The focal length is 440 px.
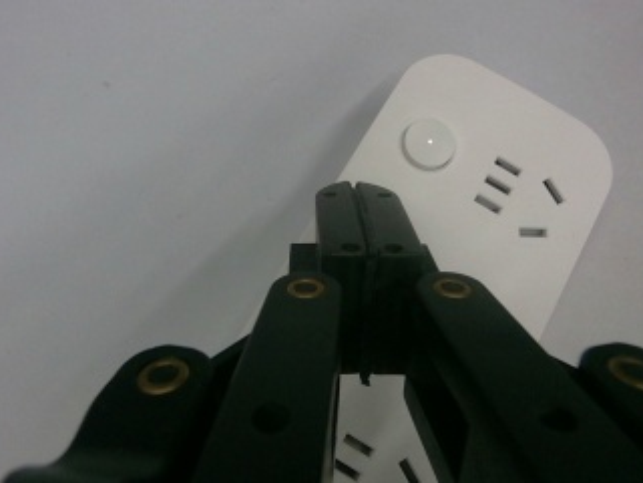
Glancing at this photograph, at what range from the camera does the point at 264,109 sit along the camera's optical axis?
6.20 inches

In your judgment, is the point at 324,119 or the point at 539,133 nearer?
the point at 539,133

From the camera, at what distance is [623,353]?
0.063 metres

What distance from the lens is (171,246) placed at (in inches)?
5.72

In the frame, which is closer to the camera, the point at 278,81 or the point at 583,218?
the point at 583,218

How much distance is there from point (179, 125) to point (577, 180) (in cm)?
13.0

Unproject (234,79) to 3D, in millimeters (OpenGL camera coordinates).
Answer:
(-32, 59, -160)

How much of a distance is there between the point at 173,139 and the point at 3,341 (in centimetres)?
8.5

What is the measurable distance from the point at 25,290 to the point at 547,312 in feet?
0.520

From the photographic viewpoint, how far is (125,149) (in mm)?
152

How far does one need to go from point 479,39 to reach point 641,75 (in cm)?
6.5

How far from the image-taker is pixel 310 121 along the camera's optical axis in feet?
0.515

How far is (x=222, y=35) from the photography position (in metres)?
0.164

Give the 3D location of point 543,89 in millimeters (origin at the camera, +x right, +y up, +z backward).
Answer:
(84, 58, -164)

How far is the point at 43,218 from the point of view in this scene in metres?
0.146

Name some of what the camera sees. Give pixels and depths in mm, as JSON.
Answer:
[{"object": "button", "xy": [431, 141], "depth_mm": 123}]

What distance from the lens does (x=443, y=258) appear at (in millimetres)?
119

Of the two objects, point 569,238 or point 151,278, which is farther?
point 151,278
